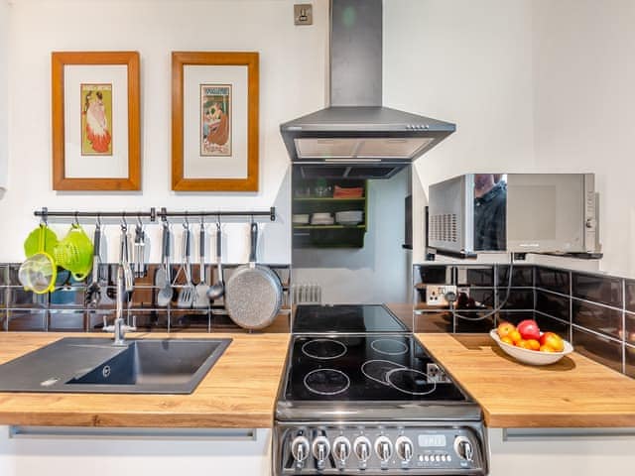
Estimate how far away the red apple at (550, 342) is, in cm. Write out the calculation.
Endpoints: (539, 342), (564, 342)
Physical size ≈ 8.5 cm
Size in pixels = 564 - 539 = 25 px
Focal length ≈ 360 px
Distance = focal length · physical size / size in pixels = 360 · 8.5 / 25 = 122.4 cm
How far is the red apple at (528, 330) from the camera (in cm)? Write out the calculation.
Endpoints: (517, 329), (539, 329)
Physical size ≈ 8.0 cm
Size in pixels = 539 - 517 = 22 px
Distance = focal length · physical size / size in pixels = 360 · 8.0 / 22 = 130.9 cm
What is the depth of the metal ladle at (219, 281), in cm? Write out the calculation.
Endpoints: (220, 220), (210, 299)
Physical size ≈ 34.8 cm
Size in pixels = √((220 - 210)² + (299 - 220)²) = 80 px
Distance = focal length · physical size / size in pixels = 360 · 34.8 / 80 = 156.6 cm
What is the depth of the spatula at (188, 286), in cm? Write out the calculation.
Endpoints: (188, 223), (180, 308)
Physical size ≈ 37.5 cm
Size in pixels = √((188 - 180)² + (308 - 223)²) = 85 px
Distance = focal length · physical size / size in pixels = 360 · 37.5 / 85 = 158.8 cm
